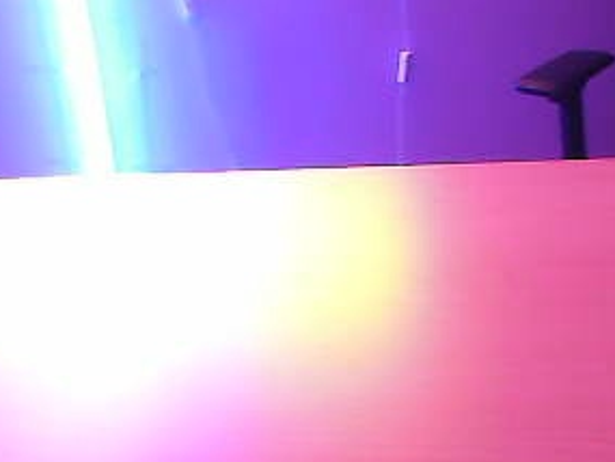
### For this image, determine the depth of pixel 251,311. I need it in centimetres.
About 53.4 centimetres.

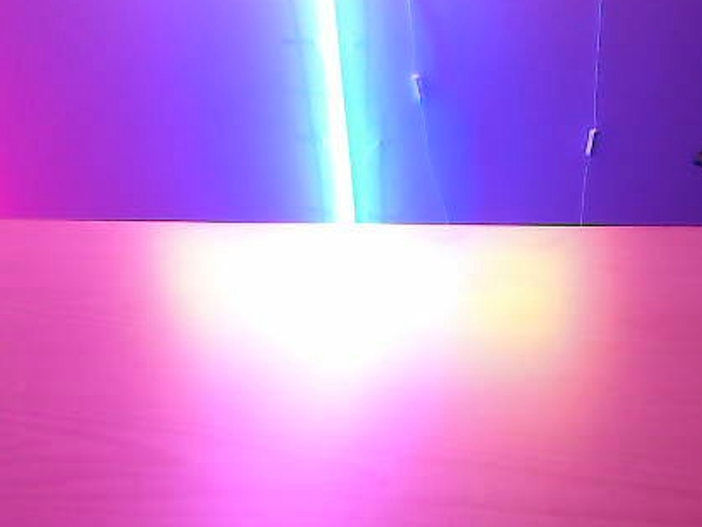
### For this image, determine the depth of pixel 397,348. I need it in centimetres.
About 50.3 centimetres.

